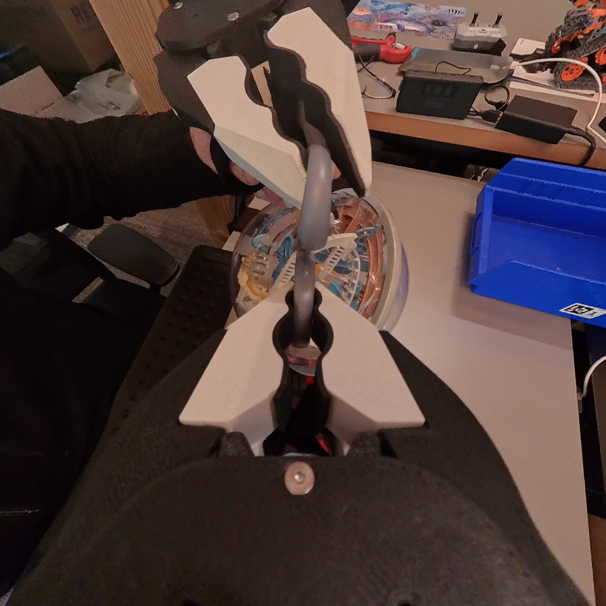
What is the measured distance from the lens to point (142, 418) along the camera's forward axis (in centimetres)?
6.4

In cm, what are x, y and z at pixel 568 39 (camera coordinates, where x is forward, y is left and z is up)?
(51.8, -54.1, 53.6)

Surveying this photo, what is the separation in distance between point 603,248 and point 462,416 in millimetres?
619

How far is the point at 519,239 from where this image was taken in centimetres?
45.6

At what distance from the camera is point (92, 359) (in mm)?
341

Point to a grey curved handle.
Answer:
[313,210]

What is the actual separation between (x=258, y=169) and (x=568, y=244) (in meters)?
0.596

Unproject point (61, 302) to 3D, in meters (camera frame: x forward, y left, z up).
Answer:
(0.366, 0.348, 0.000)

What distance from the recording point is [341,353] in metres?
0.083

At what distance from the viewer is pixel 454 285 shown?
1.390ft

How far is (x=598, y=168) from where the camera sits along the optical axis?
443 mm

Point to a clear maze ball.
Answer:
(360,259)

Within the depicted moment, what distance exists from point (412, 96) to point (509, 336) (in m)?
0.450

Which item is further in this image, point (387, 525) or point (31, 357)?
point (31, 357)

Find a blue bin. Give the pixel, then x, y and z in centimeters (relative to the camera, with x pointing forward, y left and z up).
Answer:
(541, 249), at (44.5, -41.6, 9.4)

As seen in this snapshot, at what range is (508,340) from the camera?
37.8 cm

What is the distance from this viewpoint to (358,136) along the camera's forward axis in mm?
94

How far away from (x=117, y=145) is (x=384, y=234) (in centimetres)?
32.7

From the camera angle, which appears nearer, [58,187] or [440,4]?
[58,187]
